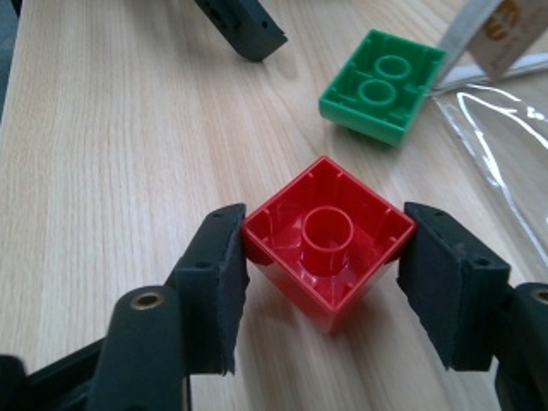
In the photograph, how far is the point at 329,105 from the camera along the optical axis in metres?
0.13

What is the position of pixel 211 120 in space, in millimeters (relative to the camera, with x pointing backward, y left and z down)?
(-157, 26, -35)

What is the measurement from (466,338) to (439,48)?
0.12 m

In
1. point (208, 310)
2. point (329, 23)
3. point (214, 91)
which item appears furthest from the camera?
point (329, 23)

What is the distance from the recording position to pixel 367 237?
0.297 feet

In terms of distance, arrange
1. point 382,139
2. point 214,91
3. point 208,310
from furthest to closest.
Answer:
point 214,91 > point 382,139 > point 208,310

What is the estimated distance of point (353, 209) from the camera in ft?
0.29

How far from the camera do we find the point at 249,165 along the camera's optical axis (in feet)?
0.47

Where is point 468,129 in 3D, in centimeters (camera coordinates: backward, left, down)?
(-14.9, -8.0, -3.1)

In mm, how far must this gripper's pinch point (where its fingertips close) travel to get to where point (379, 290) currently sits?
25

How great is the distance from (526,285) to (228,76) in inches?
5.77

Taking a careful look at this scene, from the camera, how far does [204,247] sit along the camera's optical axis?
0.07 m

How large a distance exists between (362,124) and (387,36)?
4.5 cm

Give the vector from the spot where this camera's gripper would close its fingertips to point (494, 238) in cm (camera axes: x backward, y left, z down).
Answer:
(-1.1, -6.1, 0.3)

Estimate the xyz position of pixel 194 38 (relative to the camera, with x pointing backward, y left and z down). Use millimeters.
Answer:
(-188, 40, -84)

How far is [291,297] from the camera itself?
0.09 metres

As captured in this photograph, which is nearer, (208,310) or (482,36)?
(208,310)

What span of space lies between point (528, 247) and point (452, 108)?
0.07 m

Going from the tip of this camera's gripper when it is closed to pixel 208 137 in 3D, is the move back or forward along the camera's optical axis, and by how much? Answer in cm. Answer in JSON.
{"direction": "forward", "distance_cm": 4.1}

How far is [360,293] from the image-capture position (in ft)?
0.26

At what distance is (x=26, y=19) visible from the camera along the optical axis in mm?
202

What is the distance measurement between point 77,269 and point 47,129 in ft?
0.23

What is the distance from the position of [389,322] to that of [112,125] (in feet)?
0.43

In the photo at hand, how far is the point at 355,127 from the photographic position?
0.13 m

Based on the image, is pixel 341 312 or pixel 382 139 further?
pixel 382 139

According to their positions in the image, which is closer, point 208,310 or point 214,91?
point 208,310

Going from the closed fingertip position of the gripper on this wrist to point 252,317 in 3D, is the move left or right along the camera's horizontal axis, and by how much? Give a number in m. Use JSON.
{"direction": "left", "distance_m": 0.021}
